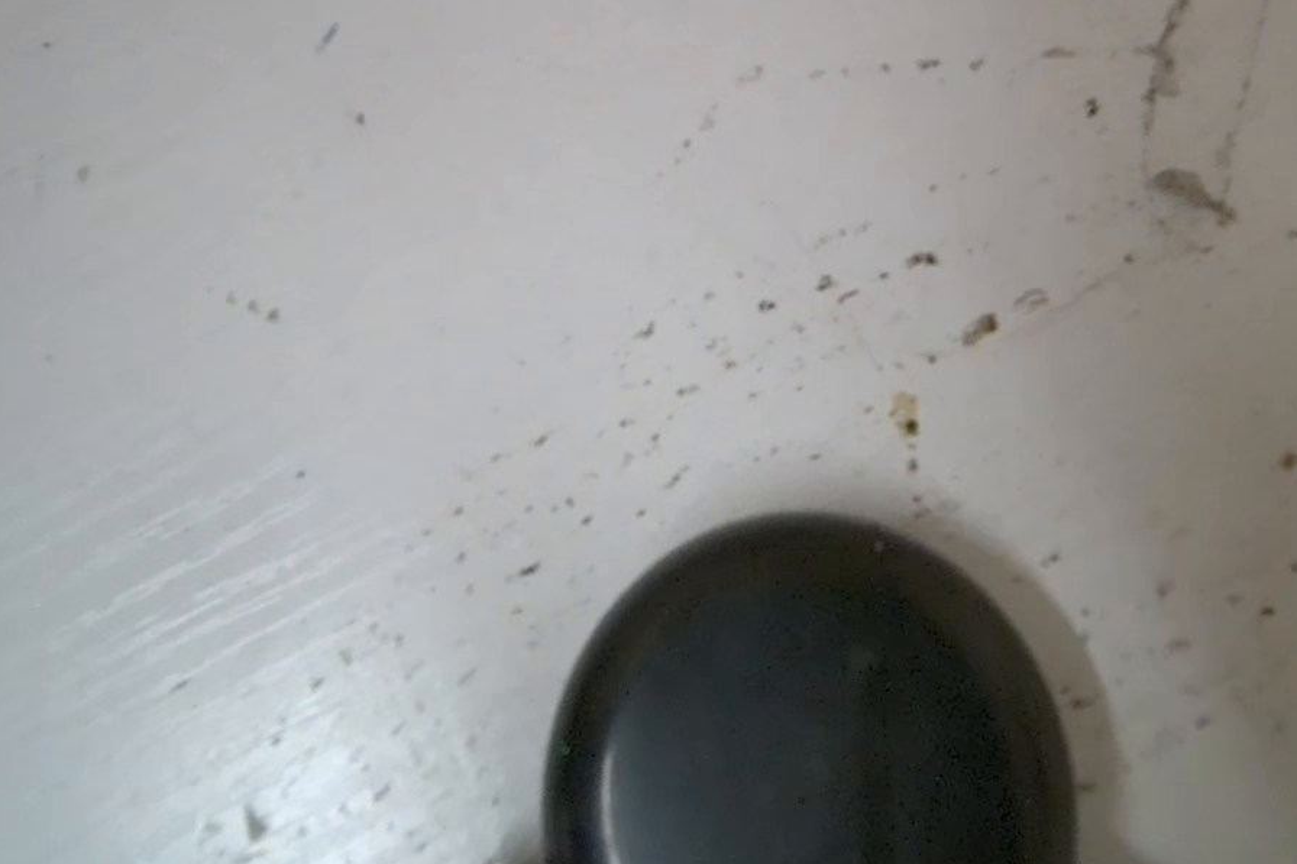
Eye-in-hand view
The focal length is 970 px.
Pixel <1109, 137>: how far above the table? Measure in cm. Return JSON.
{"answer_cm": 0.0}
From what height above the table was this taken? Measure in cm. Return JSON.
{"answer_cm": 11.0}
